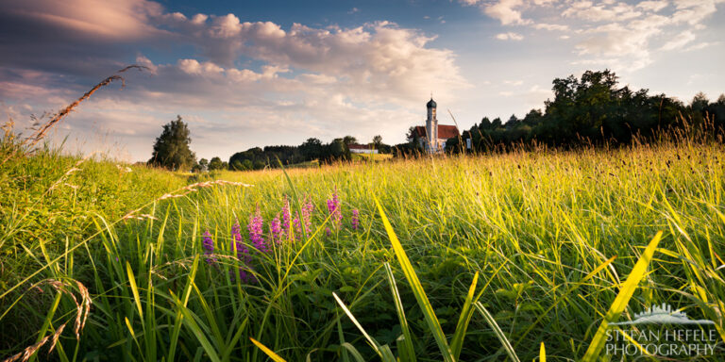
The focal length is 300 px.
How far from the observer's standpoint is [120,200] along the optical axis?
4555 millimetres

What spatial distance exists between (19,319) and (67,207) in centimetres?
169

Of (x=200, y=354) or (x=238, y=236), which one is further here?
(x=238, y=236)

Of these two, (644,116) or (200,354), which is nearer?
(200,354)

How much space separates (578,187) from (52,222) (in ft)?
18.3

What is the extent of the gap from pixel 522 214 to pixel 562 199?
63 cm

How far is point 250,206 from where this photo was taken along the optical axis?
148 inches

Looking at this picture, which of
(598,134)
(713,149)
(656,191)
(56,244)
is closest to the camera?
(56,244)

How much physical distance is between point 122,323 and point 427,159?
530cm

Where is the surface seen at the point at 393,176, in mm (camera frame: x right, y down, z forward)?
(576, -80, 5633)

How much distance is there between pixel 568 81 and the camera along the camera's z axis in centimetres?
3116

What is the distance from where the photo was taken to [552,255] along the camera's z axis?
85.5 inches

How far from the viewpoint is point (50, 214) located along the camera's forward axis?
2832 mm

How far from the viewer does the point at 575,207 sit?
9.14 feet

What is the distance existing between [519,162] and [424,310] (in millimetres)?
5350

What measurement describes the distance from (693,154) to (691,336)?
5655 mm

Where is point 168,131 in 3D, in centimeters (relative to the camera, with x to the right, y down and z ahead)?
(-2356, -602, 3647)

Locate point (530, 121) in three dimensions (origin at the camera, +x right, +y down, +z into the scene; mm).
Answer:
(21644, -7743, 38781)

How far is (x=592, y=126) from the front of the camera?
24.5 metres

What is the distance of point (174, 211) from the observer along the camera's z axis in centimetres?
540

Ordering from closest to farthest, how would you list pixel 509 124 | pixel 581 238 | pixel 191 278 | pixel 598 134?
pixel 191 278 → pixel 581 238 → pixel 598 134 → pixel 509 124

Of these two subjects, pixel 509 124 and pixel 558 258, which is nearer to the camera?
pixel 558 258

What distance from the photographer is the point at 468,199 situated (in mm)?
3061
